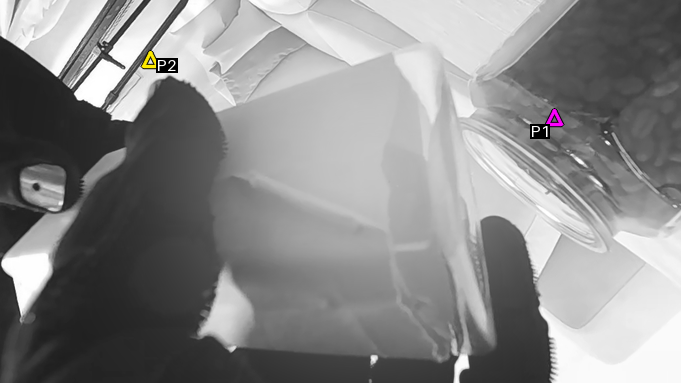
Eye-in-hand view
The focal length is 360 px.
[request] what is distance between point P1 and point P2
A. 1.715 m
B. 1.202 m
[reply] B
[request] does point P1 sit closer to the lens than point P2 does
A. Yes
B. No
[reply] A
